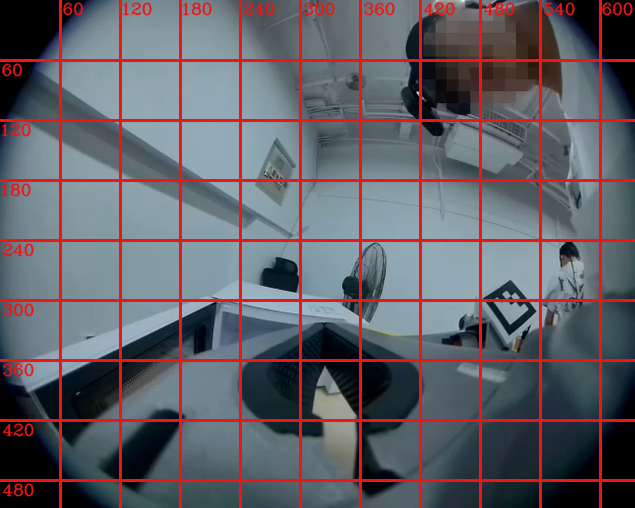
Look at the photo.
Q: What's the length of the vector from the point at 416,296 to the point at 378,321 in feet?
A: 1.6
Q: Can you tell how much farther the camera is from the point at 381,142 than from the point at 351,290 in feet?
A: 1.8
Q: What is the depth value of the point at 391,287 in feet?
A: 4.9
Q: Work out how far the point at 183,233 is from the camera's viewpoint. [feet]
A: 2.6
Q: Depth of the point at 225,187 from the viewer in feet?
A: 2.9
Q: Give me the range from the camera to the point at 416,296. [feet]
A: 4.6
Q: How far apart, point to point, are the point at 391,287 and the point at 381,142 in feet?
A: 6.5
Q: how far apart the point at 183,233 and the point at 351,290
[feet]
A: 4.4
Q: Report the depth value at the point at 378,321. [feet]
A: 4.8
